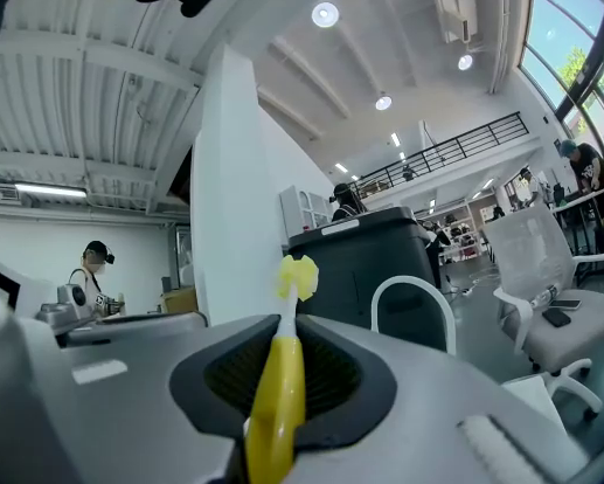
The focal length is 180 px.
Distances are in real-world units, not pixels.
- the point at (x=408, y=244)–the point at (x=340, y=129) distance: 6.31 metres.
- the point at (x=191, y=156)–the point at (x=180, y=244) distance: 1.15 metres.
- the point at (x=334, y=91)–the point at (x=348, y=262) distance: 5.80 metres.
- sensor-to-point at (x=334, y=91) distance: 4.17 metres.
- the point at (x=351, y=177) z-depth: 6.01 metres.
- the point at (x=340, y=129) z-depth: 5.39 metres.
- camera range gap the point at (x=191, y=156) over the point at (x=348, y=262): 1.22 metres.
